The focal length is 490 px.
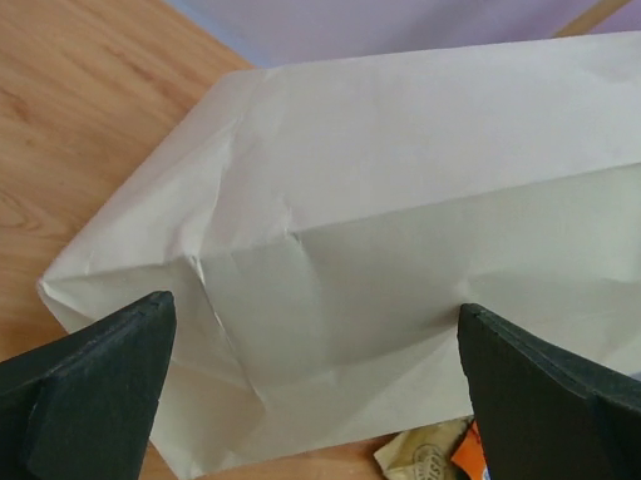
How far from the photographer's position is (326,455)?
0.36 m

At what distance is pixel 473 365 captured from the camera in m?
0.14

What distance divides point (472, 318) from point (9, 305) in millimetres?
228

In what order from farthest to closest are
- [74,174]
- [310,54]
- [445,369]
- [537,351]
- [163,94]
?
[310,54] → [163,94] → [74,174] → [445,369] → [537,351]

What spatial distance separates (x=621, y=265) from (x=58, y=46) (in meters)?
0.39

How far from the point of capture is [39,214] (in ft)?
0.93

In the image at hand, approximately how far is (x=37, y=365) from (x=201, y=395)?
81mm

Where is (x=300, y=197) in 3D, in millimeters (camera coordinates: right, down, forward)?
(-6, -13, 155)

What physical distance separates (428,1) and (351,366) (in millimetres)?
537

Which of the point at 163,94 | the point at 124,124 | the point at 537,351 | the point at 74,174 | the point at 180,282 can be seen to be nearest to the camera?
the point at 537,351

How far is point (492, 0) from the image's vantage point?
1.923 feet

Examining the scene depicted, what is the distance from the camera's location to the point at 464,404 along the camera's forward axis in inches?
6.83

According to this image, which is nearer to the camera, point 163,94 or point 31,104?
point 31,104

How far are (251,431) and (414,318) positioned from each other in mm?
70

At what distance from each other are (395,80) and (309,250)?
11.4cm

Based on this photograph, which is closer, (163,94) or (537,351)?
(537,351)

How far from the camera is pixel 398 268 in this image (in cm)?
14.8

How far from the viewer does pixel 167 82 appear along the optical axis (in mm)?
442

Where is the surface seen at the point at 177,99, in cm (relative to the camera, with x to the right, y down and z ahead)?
(-12.8, -12.6, 44.1)

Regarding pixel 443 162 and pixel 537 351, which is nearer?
pixel 537 351

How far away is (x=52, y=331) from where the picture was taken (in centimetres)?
25.4

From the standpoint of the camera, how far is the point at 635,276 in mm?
152

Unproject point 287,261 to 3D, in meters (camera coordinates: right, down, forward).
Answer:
(-0.009, 0.006, 0.142)
